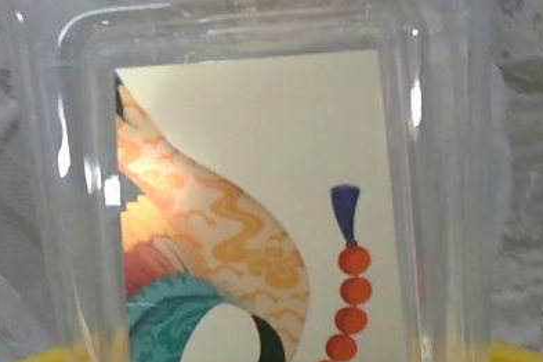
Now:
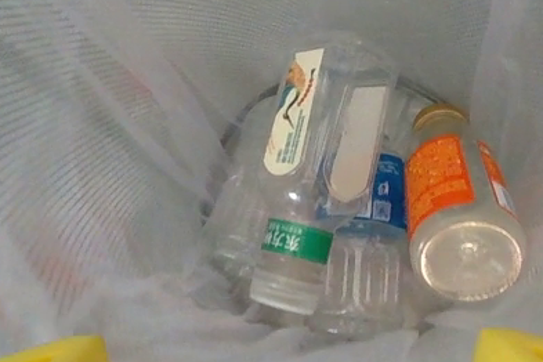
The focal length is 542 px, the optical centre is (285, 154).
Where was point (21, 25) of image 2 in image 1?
[38, 208]
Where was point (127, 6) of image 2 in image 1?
hidden
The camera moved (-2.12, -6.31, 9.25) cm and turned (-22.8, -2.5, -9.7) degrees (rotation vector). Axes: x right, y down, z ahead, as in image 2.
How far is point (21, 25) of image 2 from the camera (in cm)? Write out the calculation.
Match in image 1: (38, 208)
Lens distortion: small
With the camera's turn undone = (38, 208) rotated by (22.8, 2.5, 9.7) degrees = (66, -54)
Parallax in y = -54 - 25 = -79 px
Pixels from centre = -54 - 154 = -208 px
Depth = (focal length * move down - pixels from centre * move ahead) / parallax = (542 * (-6.31) - (-208) * 9.25) / (-79) = (-3420.02 - (-1924)) / (-79) = -1496.02 / (-79) = 18.9 cm
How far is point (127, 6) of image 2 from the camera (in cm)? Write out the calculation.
Match in image 1: hidden, so can't triangulate
Depth by eye: about 24.0 cm
